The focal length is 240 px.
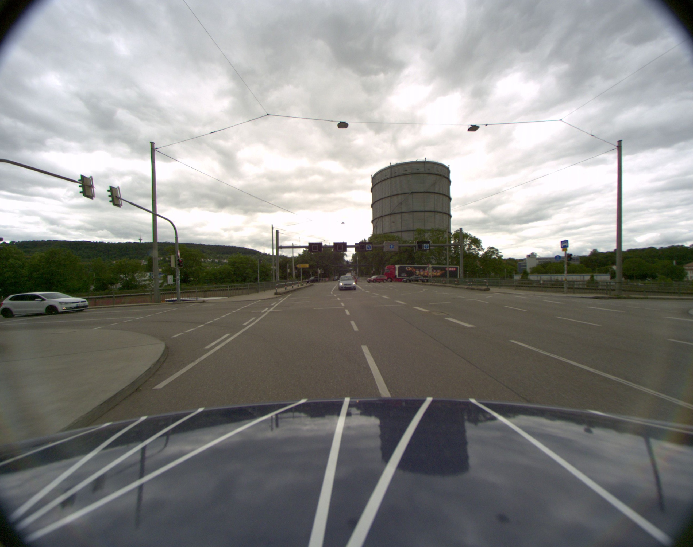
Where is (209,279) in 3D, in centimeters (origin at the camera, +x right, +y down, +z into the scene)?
(-3407, 79, 6006)

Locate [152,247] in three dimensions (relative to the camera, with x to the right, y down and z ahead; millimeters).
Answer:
(-14074, -2042, 17505)

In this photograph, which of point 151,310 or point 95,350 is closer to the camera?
point 95,350

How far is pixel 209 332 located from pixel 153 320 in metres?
5.09

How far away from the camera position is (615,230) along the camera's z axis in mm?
18511

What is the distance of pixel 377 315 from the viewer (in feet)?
33.1

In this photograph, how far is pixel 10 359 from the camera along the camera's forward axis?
5053mm

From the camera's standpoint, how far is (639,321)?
8014 mm

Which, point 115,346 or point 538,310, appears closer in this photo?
point 115,346

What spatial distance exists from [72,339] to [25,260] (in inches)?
3569

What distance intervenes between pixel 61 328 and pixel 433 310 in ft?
52.1

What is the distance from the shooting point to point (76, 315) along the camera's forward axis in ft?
46.8

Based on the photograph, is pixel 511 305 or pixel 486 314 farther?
pixel 511 305

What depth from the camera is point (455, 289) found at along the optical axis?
25.2 m

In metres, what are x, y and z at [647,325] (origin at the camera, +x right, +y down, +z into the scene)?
(9.24, 1.54, 7.52)

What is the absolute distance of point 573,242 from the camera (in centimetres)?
1841

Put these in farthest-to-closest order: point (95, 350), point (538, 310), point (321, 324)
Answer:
1. point (538, 310)
2. point (321, 324)
3. point (95, 350)

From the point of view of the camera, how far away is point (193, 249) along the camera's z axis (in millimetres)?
68032

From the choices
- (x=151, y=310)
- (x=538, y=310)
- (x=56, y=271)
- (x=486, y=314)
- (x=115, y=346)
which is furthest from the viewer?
(x=56, y=271)

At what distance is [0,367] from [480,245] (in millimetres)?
70347

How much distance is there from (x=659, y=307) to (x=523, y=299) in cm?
584

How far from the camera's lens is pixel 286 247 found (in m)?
32.7

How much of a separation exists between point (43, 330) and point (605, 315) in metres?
22.3
